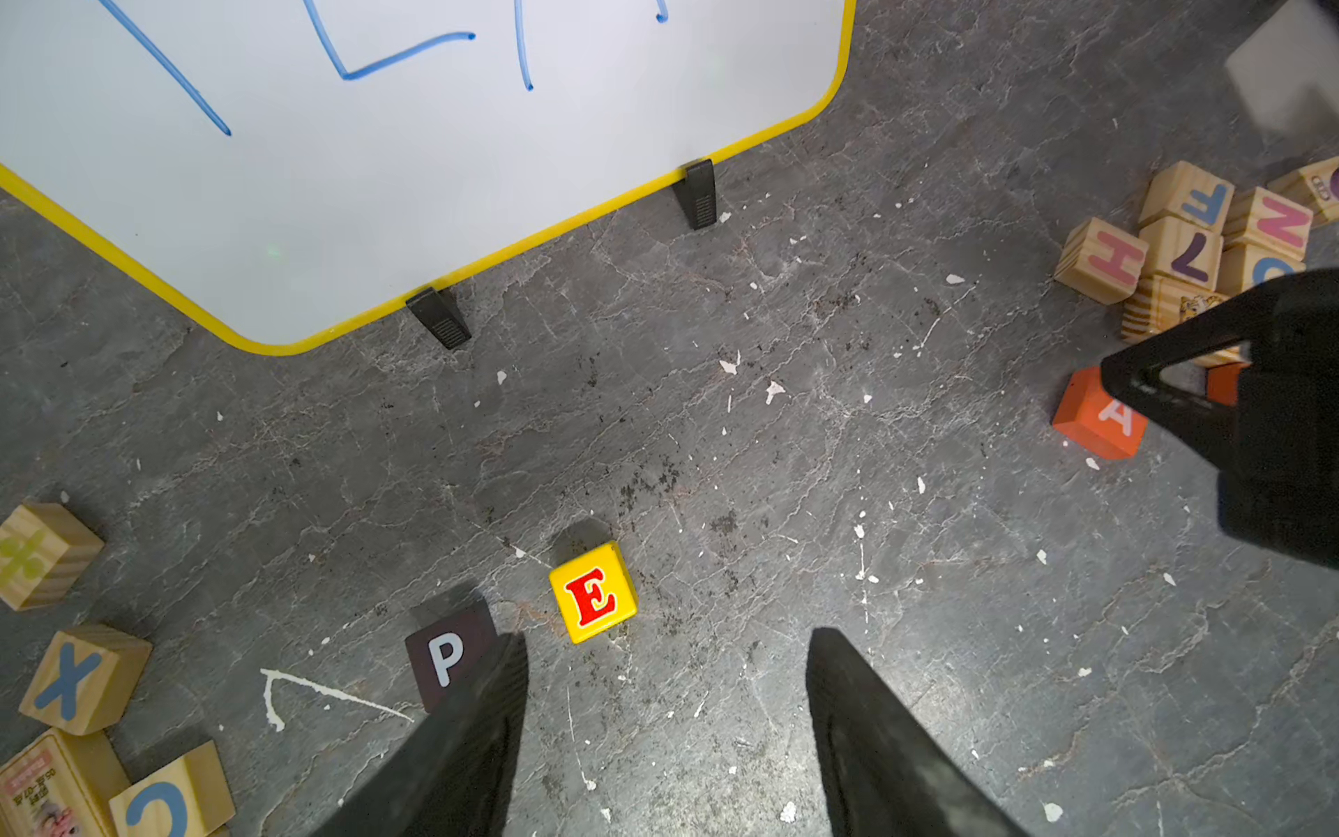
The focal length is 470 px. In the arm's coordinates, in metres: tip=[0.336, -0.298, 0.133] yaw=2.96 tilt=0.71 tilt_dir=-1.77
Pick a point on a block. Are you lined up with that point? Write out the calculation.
Block: at (1090, 424)
Spot straight below the gripper: (664, 586)
Gap right in the image ≈ 0.196 m
Gap up in the image ≈ 0.067 m
Image right, in the arm's axes = (cos(yaw), sin(yaw)) = (cos(2.96), sin(2.96)) = (-0.984, 0.181)
Image up, in the arm's axes = (-sin(yaw), cos(yaw)) = (-0.181, -0.984)
Move = gap right × image right + gap up × image up = 0.196 × (-0.984, 0.181) + 0.067 × (-0.181, -0.984) = (-0.205, -0.030) m
Target = tip + move = (0.336, -0.298) + (-0.205, -0.030) = (0.131, -0.328) m
Length of the move = √((-0.205)² + (-0.030)²) = 0.207 m
Lined up (within 0.02 m)? 0.207 ≥ 0.02, so no
